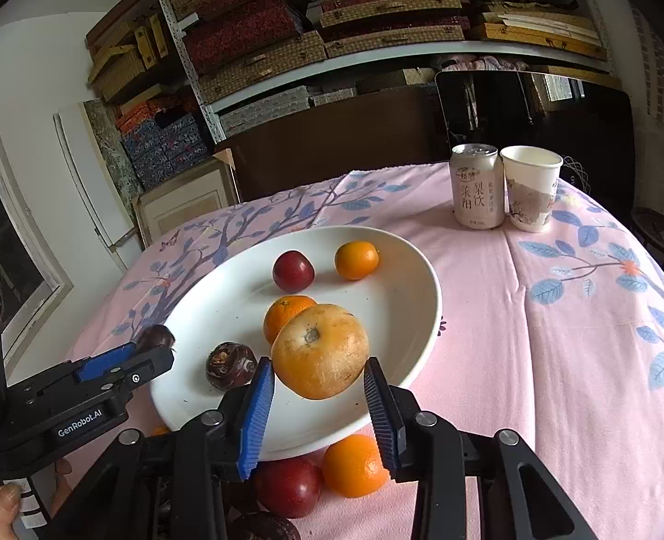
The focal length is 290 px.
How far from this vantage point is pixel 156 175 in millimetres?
1267

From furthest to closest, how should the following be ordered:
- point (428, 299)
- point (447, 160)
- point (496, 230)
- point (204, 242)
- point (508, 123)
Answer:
point (447, 160) → point (508, 123) → point (204, 242) → point (496, 230) → point (428, 299)

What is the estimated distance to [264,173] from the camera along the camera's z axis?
112.3cm

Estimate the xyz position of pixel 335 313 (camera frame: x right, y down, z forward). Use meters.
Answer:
(0.001, 0.019, 0.120)

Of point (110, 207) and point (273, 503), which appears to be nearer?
point (273, 503)

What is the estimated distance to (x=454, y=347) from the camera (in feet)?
0.62

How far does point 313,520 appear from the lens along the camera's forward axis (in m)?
0.12

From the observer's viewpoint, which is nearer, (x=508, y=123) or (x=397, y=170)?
(x=397, y=170)

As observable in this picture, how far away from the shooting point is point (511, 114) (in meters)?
0.75

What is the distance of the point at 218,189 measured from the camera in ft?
3.69

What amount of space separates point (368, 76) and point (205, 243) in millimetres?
1082

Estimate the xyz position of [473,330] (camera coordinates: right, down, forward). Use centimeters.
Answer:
(10.8, 4.4, 19.4)

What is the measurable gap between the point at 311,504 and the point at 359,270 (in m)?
0.19

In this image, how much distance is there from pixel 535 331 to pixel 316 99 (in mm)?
1120

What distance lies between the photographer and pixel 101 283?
105.6cm

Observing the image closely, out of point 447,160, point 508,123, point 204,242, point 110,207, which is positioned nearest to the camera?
point 204,242

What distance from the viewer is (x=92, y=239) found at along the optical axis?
1024 mm

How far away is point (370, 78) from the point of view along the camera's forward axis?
100.4 centimetres

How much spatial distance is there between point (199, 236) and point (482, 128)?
0.95 meters

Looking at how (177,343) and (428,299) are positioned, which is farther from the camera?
(177,343)

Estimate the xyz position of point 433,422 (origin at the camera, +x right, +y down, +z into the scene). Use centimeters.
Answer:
(3.0, 4.4, 7.1)

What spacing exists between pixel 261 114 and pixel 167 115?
615 millimetres

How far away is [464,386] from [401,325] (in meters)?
0.07
